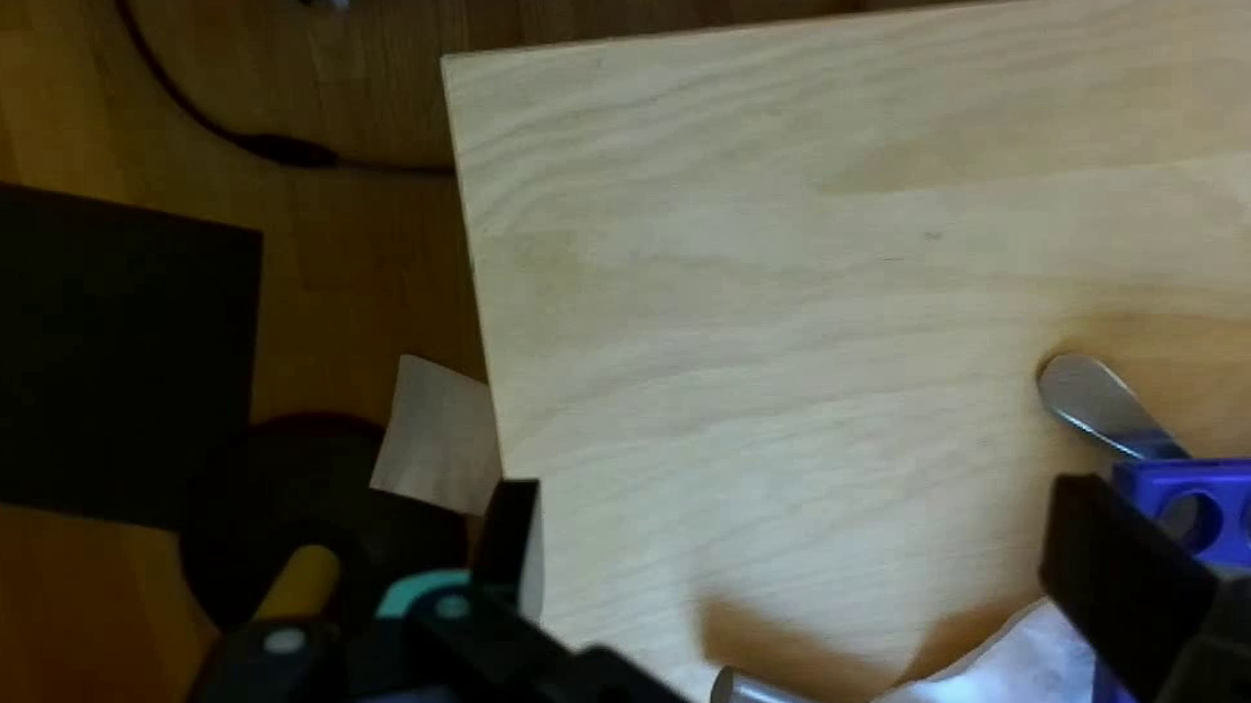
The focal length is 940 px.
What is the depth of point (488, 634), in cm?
10.9
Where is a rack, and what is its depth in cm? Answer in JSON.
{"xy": [1233, 476], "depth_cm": 35.3}
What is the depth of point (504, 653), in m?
0.104
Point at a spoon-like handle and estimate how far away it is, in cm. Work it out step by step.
Location: (1098, 403)
Endpoints: (1096, 442), (1129, 387)
Apparent size = sqrt((1129 - 1096)**2 + (442 - 387)**2) = 64 px
Real size ~ 2.5 cm
Depth = focal length * real size / apparent size = 940 * 2.5 / 64 = 36.7 cm
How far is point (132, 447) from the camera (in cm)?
114.2
